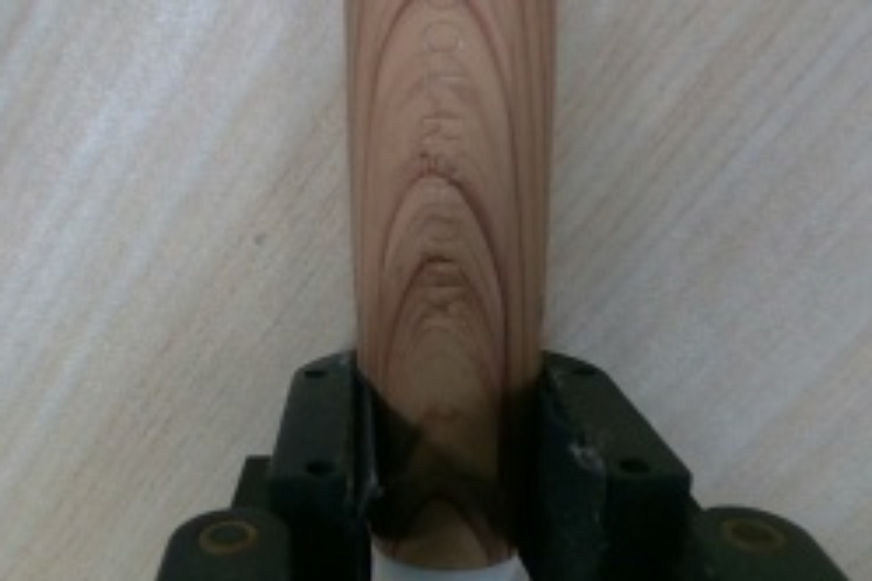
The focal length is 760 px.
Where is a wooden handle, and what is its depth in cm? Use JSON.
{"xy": [450, 8], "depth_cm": 8.1}
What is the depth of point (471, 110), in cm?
8.3
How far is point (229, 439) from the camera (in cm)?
15.2
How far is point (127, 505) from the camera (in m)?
0.16
